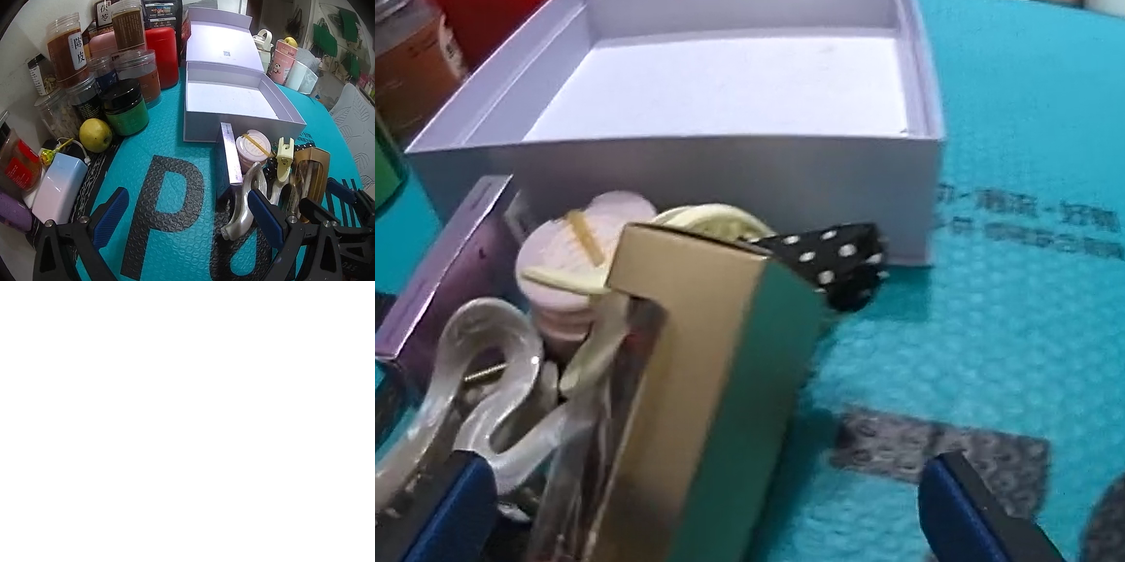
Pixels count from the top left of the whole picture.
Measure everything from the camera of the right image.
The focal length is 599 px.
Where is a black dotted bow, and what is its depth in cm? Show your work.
Location: (838, 258)
Edge pixels: (816, 230), (828, 305)
Size in the image = sqrt((828 - 816)**2 + (305 - 230)**2) = 76 px
True size ~ 2.0 cm
Depth = focal length * true size / size in the image = 599 * 2.0 / 76 = 15.8 cm
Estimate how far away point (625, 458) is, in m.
0.114
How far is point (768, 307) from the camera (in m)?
0.118
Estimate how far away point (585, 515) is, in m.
0.115
